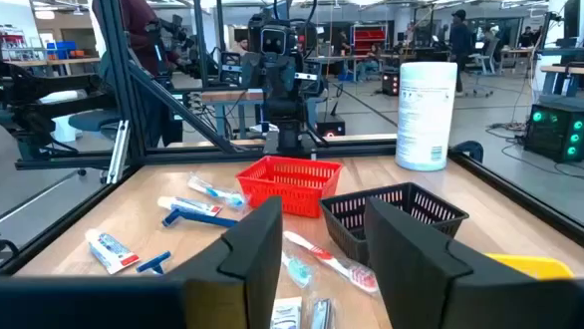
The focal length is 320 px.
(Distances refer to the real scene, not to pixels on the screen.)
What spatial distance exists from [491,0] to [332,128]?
144.68 inches

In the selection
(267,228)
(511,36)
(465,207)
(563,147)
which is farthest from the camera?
(511,36)

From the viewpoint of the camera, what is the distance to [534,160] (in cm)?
295.7

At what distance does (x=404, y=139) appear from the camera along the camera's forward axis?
67.1cm

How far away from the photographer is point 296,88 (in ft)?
2.00

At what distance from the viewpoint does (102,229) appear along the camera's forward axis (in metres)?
0.49

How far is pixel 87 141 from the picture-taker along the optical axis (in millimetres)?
824

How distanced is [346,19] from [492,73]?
7.720 ft

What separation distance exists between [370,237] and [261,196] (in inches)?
17.06

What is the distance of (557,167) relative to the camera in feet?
9.05

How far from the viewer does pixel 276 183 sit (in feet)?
1.65

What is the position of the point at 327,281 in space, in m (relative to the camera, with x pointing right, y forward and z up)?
(0.040, 0.365, -0.131)

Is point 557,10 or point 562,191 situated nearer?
point 562,191

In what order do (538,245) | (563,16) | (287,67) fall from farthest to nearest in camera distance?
(563,16) > (287,67) > (538,245)

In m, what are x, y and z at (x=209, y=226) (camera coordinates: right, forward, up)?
(-0.123, 0.490, -0.093)

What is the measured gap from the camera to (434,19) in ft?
15.02

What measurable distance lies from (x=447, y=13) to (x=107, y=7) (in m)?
5.06

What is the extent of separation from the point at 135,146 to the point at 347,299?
2.033 ft

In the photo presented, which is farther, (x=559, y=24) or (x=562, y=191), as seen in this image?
(x=559, y=24)

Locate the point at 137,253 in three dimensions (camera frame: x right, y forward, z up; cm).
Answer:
(-20.5, 43.0, -11.8)

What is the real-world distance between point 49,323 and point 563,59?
420.1 cm

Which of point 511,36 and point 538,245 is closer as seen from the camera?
point 538,245

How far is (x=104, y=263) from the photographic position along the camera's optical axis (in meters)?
0.41
